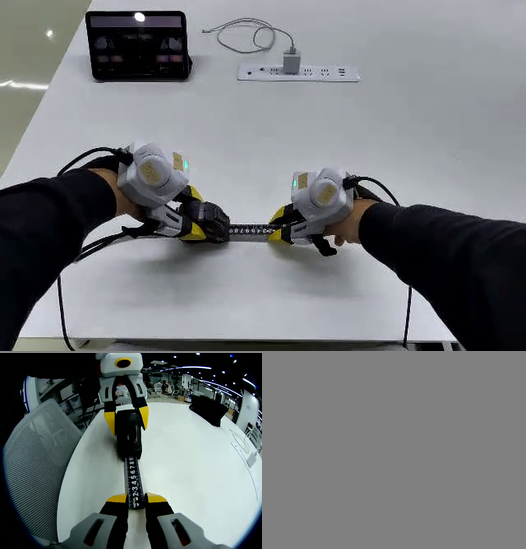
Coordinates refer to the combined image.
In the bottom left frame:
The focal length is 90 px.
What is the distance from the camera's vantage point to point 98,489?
0.445 ft

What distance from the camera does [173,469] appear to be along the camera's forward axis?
151 millimetres

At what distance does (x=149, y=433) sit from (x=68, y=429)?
0.866 ft

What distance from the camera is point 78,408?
1.03 m

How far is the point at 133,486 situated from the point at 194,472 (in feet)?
0.40

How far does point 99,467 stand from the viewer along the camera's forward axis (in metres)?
0.17

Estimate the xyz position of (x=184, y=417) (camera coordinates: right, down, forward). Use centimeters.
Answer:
(22.7, -16.4, 31.8)

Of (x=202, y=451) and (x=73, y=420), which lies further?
(x=73, y=420)

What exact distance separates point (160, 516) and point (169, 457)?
13.5 cm

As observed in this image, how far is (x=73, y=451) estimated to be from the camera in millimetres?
233

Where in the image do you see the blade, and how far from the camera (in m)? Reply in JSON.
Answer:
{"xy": [131, 476], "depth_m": 0.140}

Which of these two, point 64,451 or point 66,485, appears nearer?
point 66,485

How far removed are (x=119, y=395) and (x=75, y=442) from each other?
1.06 metres

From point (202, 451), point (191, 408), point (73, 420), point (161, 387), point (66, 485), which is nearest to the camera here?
point (66, 485)

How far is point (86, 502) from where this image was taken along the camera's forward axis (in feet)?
0.39

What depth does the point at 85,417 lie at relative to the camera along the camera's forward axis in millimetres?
1296

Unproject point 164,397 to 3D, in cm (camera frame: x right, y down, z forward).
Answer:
(164.1, -303.3, 376.7)

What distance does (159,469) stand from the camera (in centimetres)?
15.5
